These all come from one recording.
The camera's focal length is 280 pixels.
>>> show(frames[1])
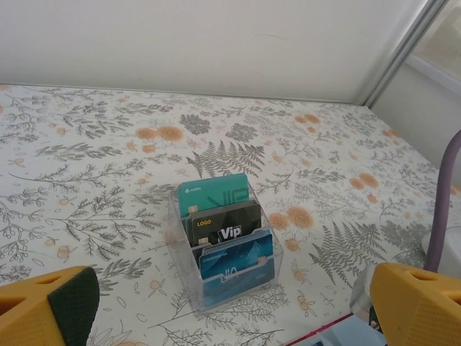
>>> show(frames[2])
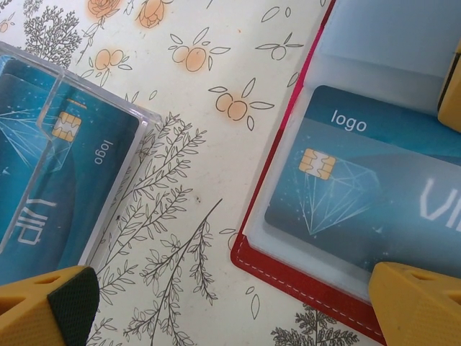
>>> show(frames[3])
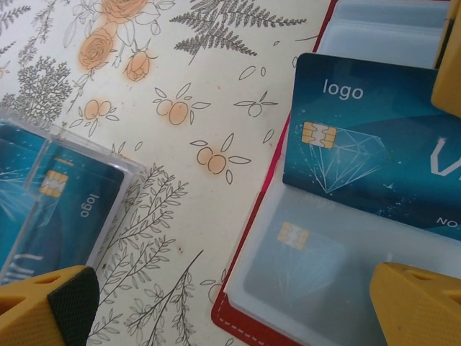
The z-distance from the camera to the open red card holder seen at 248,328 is 11 cm.
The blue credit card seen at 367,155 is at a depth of 9 cm.
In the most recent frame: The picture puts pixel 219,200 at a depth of 13 cm.
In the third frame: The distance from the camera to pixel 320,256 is 11 cm.
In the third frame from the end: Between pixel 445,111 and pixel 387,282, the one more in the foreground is pixel 387,282.
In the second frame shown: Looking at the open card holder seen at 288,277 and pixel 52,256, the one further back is pixel 52,256.
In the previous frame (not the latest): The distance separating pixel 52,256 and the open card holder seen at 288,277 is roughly 10 cm.
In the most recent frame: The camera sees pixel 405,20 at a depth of 11 cm.
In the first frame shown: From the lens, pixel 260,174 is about 47 cm away.
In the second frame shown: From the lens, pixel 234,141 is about 13 cm away.
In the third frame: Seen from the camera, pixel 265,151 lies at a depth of 13 cm.
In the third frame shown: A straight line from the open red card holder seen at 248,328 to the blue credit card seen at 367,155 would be 8 cm long.
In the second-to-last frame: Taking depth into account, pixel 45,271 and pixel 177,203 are 7 cm apart.
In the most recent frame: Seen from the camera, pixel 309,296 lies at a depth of 10 cm.
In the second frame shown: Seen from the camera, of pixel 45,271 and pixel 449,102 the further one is pixel 45,271.
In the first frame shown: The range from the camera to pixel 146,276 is 30 cm.
